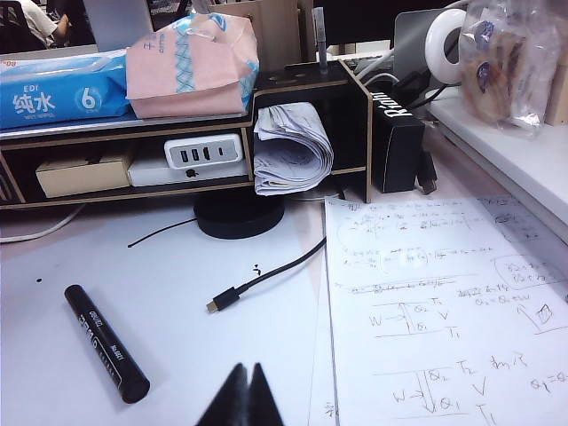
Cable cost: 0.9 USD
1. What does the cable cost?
0.9 USD
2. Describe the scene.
A white desk holds a black marker, a dark cable and papers covered in handwritten notes and diagrams. Behind them is a dark shelf with light edges, holding boxes, a power strip and rolled paper, with a blue pack and a pink pack on top. The dark tips of a gripper show at the bottom edge.
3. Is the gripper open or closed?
The gripper looks closed, with its dark fingertips almost touching.
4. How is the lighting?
The desk is brightly lit, with the papers looking a little washed out.
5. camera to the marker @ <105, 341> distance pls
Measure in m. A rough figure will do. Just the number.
0.29
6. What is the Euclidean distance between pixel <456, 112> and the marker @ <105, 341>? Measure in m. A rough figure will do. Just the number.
0.47
